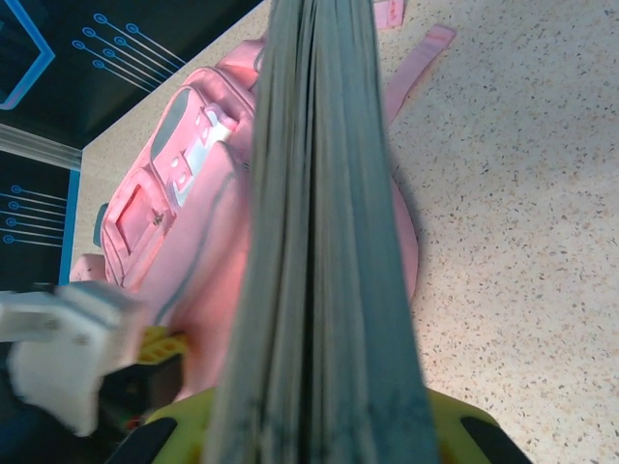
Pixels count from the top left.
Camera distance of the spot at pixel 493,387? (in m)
0.267m.

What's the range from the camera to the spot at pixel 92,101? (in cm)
72.5cm.

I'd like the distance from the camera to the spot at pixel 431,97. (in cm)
33.9cm.

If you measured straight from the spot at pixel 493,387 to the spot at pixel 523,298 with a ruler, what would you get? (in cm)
6.7cm.

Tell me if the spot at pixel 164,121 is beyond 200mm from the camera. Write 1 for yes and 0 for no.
1

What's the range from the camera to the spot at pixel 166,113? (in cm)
46.4cm.

